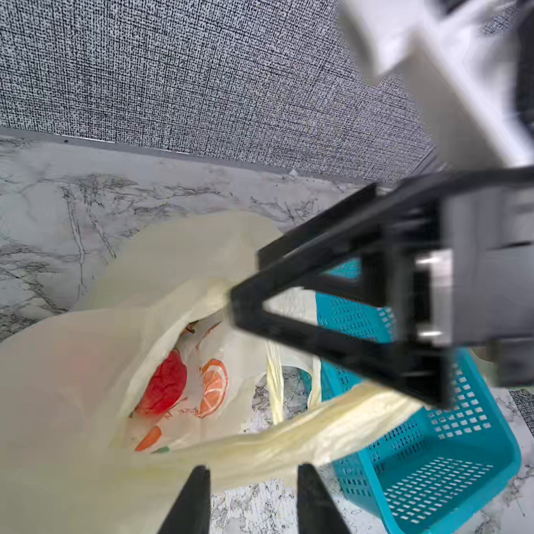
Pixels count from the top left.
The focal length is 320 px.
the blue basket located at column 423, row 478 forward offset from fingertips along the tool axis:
22.2 cm
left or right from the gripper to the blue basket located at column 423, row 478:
Right
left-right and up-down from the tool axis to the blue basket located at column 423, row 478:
23.4 cm to the right; 31.3 cm down
